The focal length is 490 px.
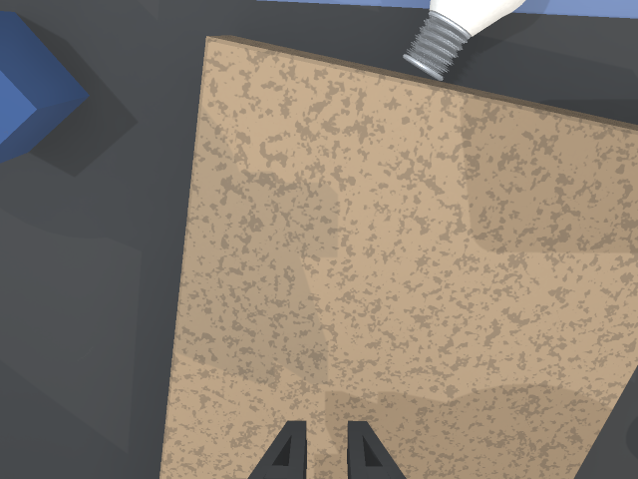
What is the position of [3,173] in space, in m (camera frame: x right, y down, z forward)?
(-0.095, -0.020, 0.147)

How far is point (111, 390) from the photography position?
178 millimetres

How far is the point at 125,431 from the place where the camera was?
0.607 feet

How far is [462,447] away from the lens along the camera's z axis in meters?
0.144

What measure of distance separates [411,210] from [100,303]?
110 millimetres

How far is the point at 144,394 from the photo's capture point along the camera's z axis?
0.584 ft

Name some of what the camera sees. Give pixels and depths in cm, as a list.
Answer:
- box (398, 272): 12.3 cm

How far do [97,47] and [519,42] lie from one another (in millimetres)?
113

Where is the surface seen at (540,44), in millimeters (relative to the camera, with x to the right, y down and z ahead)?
(59, -52, 129)

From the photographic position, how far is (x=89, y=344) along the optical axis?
6.69 inches

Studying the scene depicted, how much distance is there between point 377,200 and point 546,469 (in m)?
0.101

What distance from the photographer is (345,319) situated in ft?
0.421

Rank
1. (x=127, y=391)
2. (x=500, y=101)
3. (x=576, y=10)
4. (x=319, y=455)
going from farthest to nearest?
(x=127, y=391), (x=319, y=455), (x=576, y=10), (x=500, y=101)

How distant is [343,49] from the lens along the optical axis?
0.430ft

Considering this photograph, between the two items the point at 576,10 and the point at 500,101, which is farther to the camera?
the point at 576,10

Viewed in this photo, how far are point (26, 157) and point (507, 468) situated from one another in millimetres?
171

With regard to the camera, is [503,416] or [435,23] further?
[503,416]

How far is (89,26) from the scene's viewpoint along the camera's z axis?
5.13 inches
